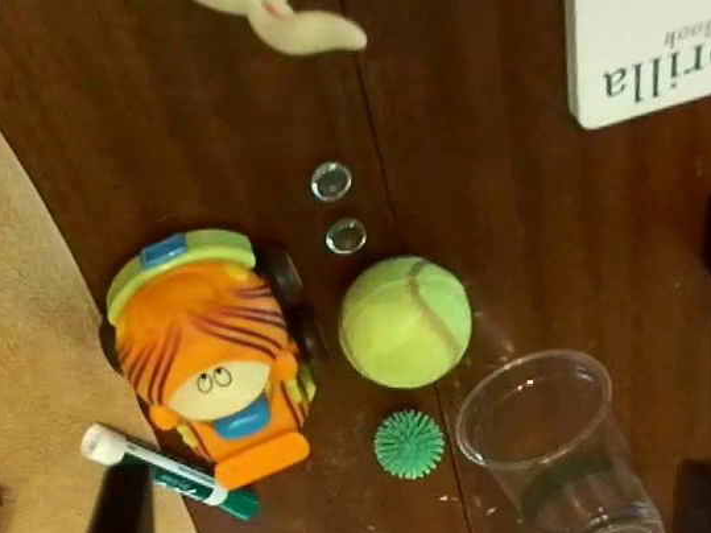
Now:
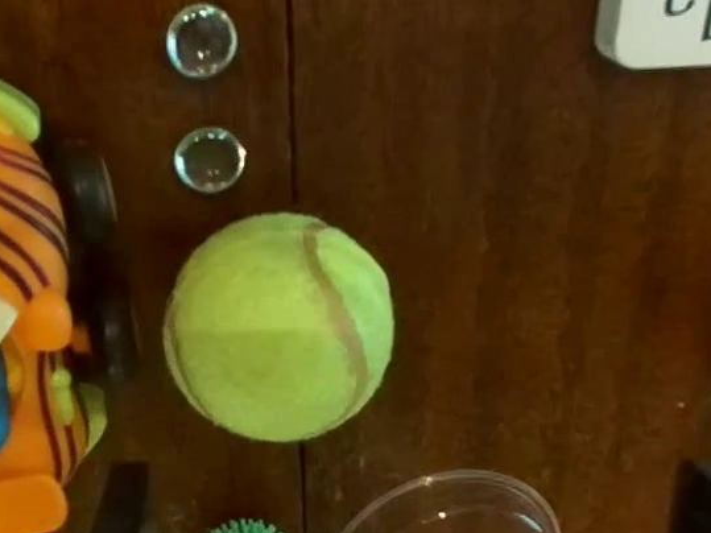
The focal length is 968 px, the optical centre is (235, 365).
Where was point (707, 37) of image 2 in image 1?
[639, 100]
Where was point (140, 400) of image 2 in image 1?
[331, 371]
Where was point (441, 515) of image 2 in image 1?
[529, 382]
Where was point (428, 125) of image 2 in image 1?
[472, 181]
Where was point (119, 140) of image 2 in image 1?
[292, 237]
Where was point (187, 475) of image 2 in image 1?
[362, 393]
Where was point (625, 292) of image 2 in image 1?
[622, 233]
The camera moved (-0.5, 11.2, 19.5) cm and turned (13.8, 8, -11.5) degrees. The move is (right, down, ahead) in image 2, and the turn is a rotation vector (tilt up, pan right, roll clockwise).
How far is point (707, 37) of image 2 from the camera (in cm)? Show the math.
In image 1: (639, 100)
Lens distortion: small
Without the rotation = (639, 100) rotated by (-13.8, -8, 11.5) degrees = (499, 411)
Parallax in y = 411 - 37 = 374 px
Pixels from centre = 411 - 365 = 46 px
Depth = (focal length · move down - pixels from centre · move ahead) / parallax = (968 · 11.2 - 46 · 19.5) / 374 = (10841.6 - 897) / 374 = 9944.6 / 374 = 26.6 cm
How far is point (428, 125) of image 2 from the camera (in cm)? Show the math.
In image 1: (472, 181)
Lens distortion: small
Without the rotation = (472, 181) rotated by (-13.8, -8, 11.5) degrees = (339, 452)
Parallax in y = 452 - 125 = 327 px
Pixels from centre = 452 - 365 = 87 px
Depth = (focal length · move down - pixels from centre · move ahead) / parallax = (968 · 11.2 - 87 · 19.5) / 327 = (10841.6 - 1696.5) / 327 = 9145.1 / 327 = 28.0 cm
